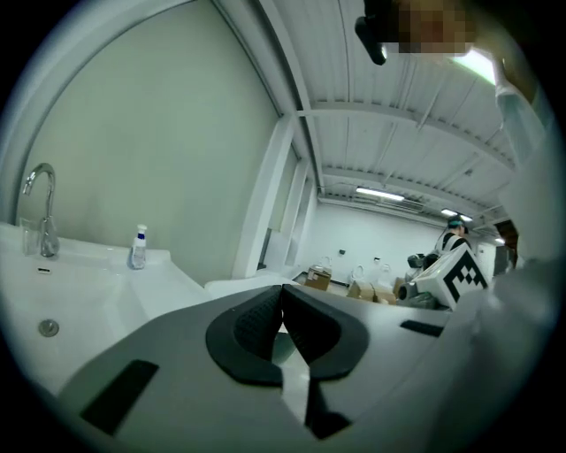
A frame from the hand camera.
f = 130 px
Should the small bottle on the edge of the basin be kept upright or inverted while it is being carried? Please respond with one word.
Upright

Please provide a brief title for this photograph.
Gripper Camera View Beside a Sink

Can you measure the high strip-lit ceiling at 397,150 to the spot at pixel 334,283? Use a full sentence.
As the crow flies, the high strip-lit ceiling at 397,150 to the spot at pixel 334,283 is 3.32 m.

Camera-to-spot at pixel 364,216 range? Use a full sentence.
From the lens, the spot at pixel 364,216 is about 3.43 m away.

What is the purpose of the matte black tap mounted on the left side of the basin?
The tap is shiny and silver in colour rather than matte black, and it would supply water to the basin.

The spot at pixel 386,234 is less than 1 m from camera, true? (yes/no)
no

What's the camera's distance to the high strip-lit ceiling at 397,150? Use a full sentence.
From where the picture was taken, the high strip-lit ceiling at 397,150 is about 1.57 m away.

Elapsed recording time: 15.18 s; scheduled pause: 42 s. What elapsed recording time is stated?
15.18 s

